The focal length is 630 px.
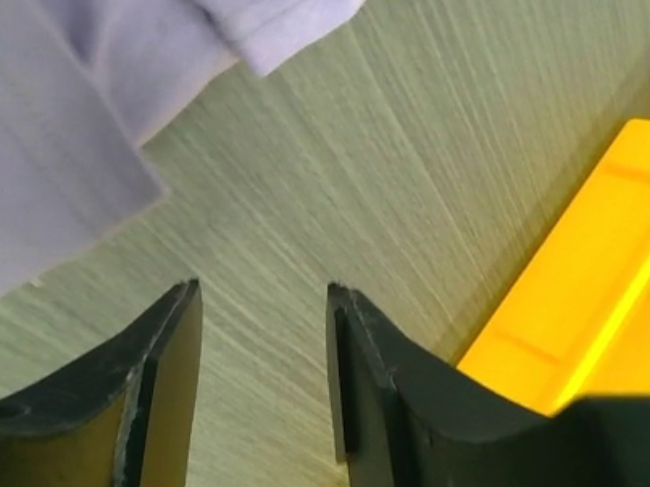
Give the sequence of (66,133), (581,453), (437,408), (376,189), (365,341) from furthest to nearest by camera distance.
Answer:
(376,189) → (66,133) → (365,341) → (437,408) → (581,453)

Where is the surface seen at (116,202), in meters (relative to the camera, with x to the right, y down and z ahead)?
(-0.047, -0.009, 0.138)

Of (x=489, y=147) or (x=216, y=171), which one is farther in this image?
(x=489, y=147)

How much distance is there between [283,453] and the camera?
27.9 centimetres

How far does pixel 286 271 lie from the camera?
24.0 cm

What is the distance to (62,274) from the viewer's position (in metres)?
0.175

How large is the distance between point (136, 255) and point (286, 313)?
0.076 meters

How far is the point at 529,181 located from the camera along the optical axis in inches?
13.80

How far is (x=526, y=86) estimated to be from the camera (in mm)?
315

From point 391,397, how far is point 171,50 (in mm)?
117

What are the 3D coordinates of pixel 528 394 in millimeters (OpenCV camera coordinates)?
(102, 76, 328)

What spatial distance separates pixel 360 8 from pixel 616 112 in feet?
0.808

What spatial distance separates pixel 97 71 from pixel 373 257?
0.506 feet

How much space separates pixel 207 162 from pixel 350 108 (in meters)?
0.064

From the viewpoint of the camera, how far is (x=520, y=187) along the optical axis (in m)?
0.346

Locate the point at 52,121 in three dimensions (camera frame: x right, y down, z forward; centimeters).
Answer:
(-5.7, -2.5, 12.7)

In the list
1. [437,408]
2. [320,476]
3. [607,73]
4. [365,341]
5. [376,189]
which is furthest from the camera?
[607,73]

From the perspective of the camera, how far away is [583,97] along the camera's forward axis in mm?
362

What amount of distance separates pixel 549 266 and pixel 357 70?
198 millimetres

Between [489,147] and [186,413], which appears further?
[489,147]

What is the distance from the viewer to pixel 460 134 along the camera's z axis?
289 millimetres

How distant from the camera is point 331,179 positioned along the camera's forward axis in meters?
0.239

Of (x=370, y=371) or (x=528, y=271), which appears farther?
(x=528, y=271)
